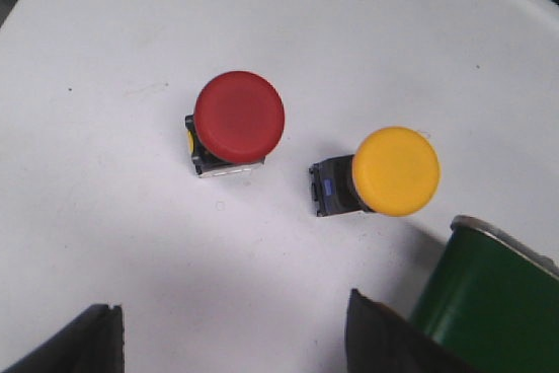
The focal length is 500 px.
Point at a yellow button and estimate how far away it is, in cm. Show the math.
Position in the image: (395, 166)
Opposite edges: (352, 171), (440, 171)
Apparent span = 440 - 352 = 88 px
True span ≈ 3.8 cm
Distance = focal length * true span / apparent span = 500 * 3.8 / 88 = 21.6 cm
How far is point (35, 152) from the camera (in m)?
0.269
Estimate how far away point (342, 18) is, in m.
0.293
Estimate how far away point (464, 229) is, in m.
0.229
